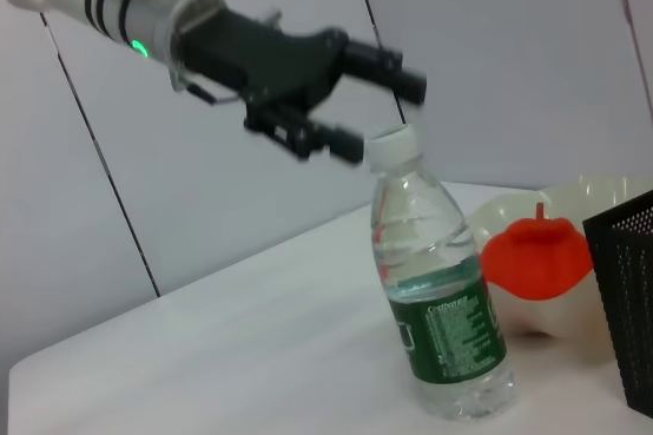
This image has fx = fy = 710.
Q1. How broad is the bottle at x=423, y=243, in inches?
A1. 2.2 in.

